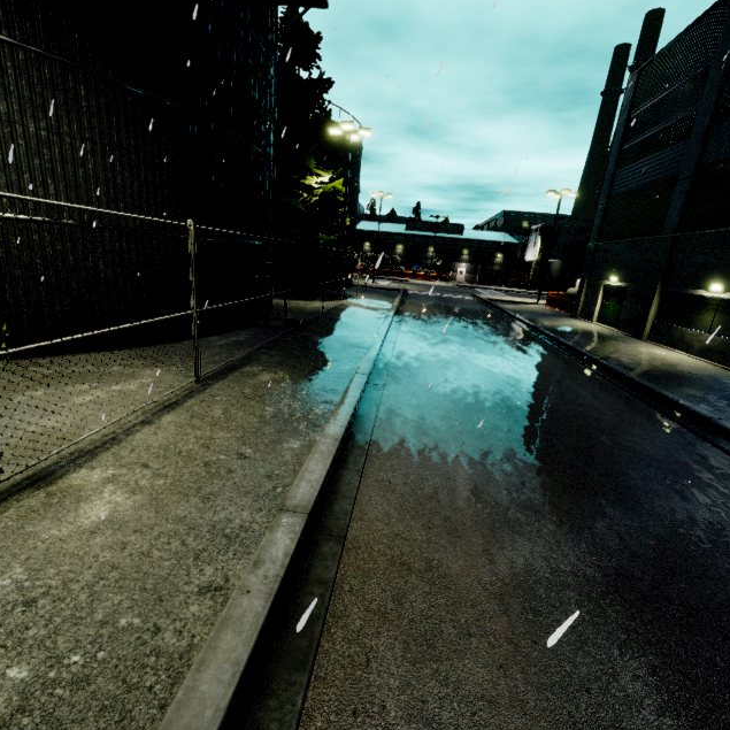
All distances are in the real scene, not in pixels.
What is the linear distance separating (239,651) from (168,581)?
1.41m

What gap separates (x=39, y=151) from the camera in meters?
7.45

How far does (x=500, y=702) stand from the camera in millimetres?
2590

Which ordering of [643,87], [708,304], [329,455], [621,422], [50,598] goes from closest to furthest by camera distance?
[50,598] < [329,455] < [621,422] < [708,304] < [643,87]

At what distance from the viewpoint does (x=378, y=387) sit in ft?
27.8

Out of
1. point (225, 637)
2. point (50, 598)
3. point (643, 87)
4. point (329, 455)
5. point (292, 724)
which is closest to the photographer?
point (292, 724)

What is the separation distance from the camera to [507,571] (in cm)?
372

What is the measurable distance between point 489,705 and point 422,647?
55 centimetres

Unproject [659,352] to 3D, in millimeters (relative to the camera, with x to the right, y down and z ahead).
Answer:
(12828, -558, 16048)

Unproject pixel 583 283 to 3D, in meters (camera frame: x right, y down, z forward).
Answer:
(15.41, -5.77, 25.96)

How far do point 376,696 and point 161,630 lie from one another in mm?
1824

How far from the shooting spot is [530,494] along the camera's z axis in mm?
5050

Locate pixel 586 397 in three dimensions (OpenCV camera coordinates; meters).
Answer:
(5.68, 0.82, 9.42)

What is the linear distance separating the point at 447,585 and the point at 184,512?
9.86ft

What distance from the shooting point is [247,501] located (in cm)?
465

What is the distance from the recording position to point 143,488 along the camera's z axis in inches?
175

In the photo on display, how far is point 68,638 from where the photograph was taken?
287cm

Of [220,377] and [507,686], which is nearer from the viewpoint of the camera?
[507,686]

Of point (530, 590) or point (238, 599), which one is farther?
point (530, 590)

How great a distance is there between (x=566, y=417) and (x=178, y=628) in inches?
303

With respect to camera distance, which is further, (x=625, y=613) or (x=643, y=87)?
(x=643, y=87)

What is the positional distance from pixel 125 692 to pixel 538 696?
2.94m

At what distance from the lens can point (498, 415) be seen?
25.3 ft
